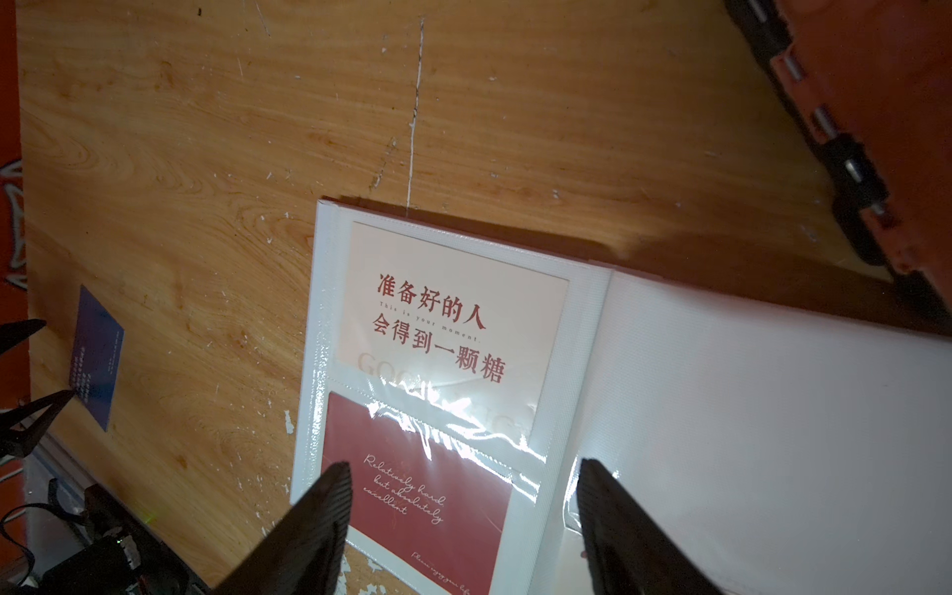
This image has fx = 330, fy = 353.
Where does the card at pixel <431, 503> sit laterally compared with the fingertips? No need to be exact. Reply in plain English. Roughly 1 inch to the left for the card at pixel <431, 503>.
What's the remaining forward stroke to the card at pixel <431, 503>? No need to be exact. Tell me briefly. 3 inches.
Would you say the end effector should go up or down, in its camera view, to point directly at the card at pixel <431, 503>? Tell me briefly. Shift down.
